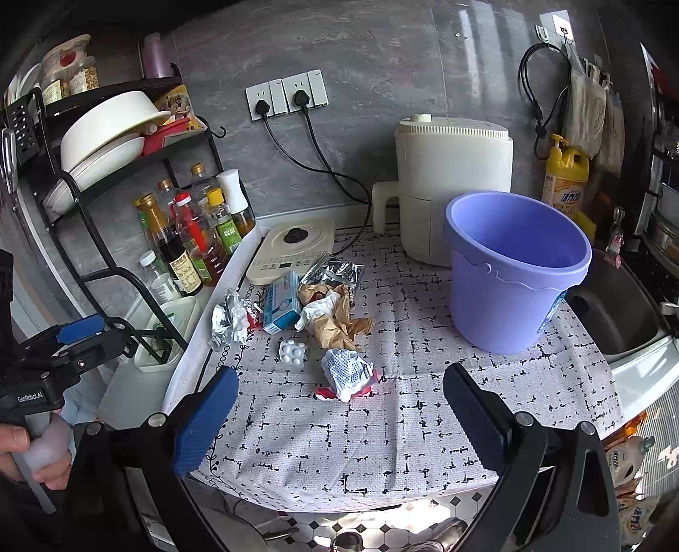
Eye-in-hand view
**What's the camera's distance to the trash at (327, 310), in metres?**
0.372m

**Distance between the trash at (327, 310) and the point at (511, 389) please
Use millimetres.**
278mm

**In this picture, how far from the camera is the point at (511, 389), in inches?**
10.4in

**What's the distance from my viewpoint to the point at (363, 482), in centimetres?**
22.2cm

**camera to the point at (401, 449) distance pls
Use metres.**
0.241m

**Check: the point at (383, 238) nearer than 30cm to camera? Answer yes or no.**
no

